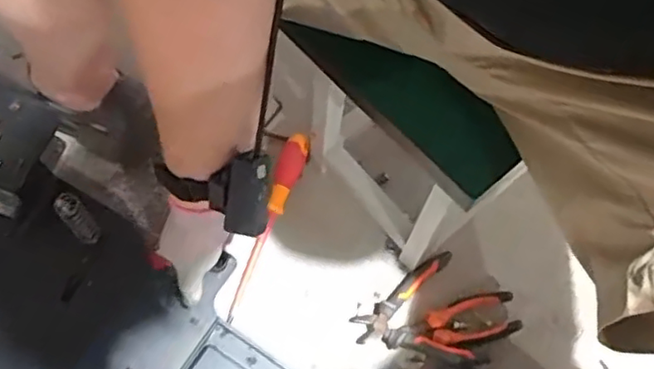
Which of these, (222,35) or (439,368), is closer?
(222,35)

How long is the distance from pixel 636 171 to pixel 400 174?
431mm

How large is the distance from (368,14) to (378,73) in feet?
0.157

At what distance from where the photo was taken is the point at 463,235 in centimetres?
77.6

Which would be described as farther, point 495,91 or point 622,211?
point 495,91

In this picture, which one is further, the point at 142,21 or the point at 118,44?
the point at 118,44

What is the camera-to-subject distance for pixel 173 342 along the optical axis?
2.201 feet

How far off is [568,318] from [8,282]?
655mm

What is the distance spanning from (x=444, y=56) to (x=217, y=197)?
217mm

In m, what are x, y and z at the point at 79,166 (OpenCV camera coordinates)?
(-0.321, -0.023, 0.813)

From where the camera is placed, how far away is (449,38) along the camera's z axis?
1.453 feet

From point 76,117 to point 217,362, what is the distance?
1.165ft

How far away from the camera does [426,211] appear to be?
0.629m

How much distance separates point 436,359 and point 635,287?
369 mm

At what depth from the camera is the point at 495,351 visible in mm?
723

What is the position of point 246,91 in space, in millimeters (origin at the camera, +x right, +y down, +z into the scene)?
(-60, -69, 469)

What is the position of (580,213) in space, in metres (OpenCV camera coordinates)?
(0.178, 0.020, 0.441)

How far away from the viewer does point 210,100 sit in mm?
459

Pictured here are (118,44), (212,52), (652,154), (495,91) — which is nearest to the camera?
(652,154)

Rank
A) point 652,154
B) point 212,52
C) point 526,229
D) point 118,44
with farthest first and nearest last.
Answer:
point 526,229, point 118,44, point 212,52, point 652,154

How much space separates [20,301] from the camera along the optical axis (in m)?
0.719

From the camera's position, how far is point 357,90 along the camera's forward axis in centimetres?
51.1

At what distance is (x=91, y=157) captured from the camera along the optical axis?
82.0 cm
